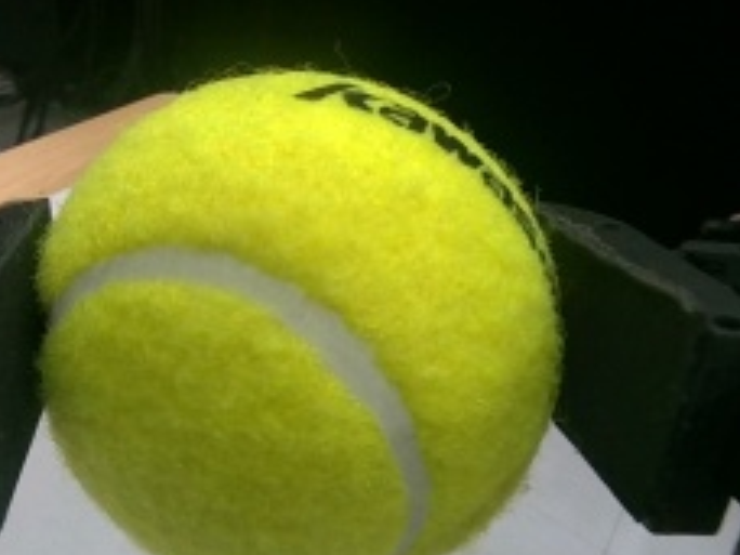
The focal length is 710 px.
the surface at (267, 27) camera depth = 5ft.
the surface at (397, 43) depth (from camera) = 4ft.
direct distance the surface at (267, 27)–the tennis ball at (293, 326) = 5ft.
